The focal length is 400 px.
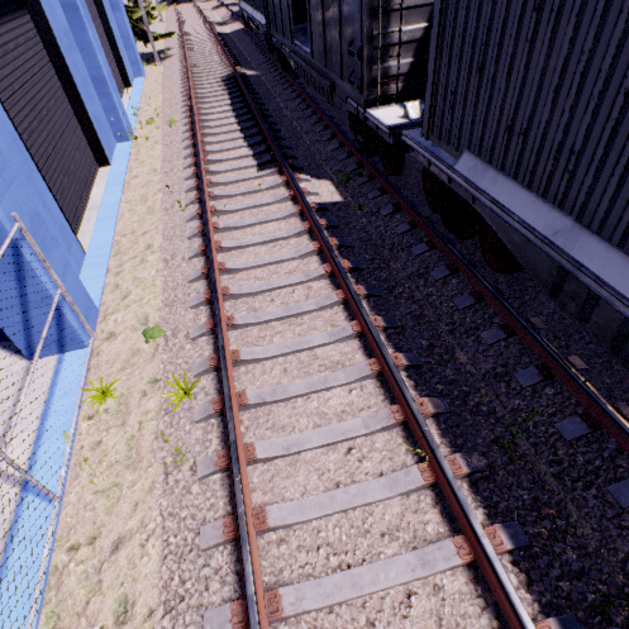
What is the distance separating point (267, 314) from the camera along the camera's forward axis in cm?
635

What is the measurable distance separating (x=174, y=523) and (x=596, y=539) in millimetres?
4181

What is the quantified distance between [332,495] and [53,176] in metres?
8.75

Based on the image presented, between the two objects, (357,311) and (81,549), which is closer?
(81,549)

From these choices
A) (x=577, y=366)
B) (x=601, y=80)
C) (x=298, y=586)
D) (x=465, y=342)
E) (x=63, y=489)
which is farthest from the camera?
(x=465, y=342)

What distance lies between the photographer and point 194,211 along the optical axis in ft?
29.6

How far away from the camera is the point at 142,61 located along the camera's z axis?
23060 millimetres

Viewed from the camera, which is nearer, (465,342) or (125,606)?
(125,606)

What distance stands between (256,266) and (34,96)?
637 centimetres

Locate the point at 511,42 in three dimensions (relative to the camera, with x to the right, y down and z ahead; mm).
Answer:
(2249, -3102, 4859)

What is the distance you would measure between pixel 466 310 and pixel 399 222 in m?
2.75

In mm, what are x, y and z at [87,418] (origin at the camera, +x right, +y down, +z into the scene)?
(-3079, 1414, 5332)

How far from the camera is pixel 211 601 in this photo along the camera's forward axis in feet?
11.7

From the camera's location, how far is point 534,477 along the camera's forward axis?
14.1 ft

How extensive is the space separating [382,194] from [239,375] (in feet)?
18.1

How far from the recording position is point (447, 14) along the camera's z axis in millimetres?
5958

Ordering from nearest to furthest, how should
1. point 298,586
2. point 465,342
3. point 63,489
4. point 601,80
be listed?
point 298,586, point 601,80, point 63,489, point 465,342

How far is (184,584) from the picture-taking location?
147 inches

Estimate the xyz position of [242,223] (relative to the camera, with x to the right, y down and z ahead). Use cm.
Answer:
(-153, -190, 855)

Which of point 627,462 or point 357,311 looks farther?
point 357,311

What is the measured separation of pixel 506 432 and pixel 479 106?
14.1ft

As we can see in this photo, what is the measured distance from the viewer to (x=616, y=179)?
156 inches

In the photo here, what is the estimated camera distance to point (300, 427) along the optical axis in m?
4.87
